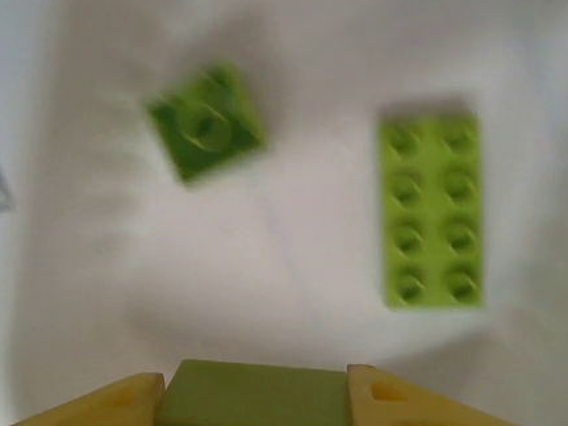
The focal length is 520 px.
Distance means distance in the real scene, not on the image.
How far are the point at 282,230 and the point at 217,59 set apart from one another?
66mm

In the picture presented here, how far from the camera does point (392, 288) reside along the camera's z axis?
0.593 ft

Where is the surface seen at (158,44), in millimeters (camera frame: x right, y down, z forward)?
(-46, -62, 188)

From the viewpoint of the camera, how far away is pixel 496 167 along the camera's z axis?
0.181 meters

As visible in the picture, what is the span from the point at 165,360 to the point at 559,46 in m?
0.178

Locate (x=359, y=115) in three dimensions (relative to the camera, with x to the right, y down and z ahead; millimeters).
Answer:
(26, -34, 184)

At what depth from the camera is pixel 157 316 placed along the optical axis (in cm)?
20.1

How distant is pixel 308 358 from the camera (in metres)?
0.197

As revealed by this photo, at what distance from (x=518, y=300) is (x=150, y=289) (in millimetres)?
134

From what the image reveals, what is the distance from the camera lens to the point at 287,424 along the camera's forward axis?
0.074m

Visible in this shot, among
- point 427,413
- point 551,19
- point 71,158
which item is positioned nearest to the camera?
point 427,413

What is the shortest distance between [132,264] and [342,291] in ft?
0.267

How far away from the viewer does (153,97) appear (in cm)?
19.0

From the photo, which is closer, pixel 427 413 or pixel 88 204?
pixel 427 413

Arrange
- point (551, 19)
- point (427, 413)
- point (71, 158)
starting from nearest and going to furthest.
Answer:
1. point (427, 413)
2. point (551, 19)
3. point (71, 158)

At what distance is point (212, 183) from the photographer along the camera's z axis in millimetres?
192

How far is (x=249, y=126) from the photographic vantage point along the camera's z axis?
6.48 inches

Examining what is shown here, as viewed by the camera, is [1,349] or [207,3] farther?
[1,349]

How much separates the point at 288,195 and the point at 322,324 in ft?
0.162

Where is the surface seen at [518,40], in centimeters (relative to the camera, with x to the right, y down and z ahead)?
(7.6, -5.6, 17.5)

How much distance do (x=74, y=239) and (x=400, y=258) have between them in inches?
4.91

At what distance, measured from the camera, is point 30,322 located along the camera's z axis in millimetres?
208

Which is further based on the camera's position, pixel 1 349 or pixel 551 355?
pixel 1 349
